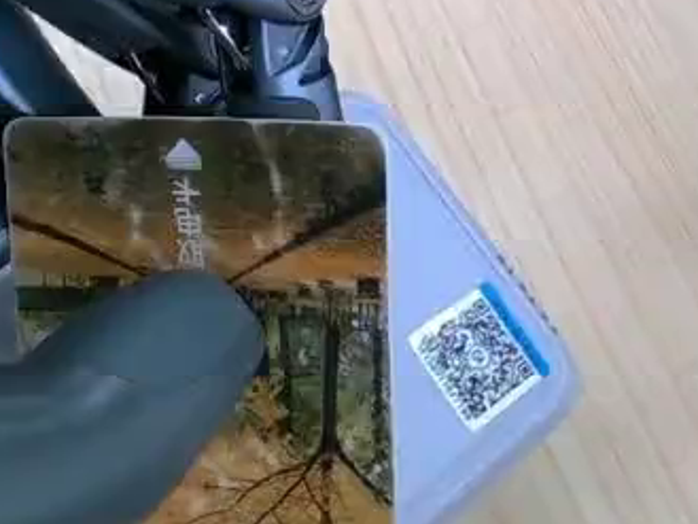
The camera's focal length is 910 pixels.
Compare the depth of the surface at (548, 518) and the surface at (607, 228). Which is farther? The surface at (607, 228).
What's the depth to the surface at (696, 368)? 0.248 m.
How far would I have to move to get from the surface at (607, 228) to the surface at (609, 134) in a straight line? 0.031 m.
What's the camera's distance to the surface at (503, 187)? 0.241 m.
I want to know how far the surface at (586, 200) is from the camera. 0.253 m.
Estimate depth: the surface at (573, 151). 0.258 m.
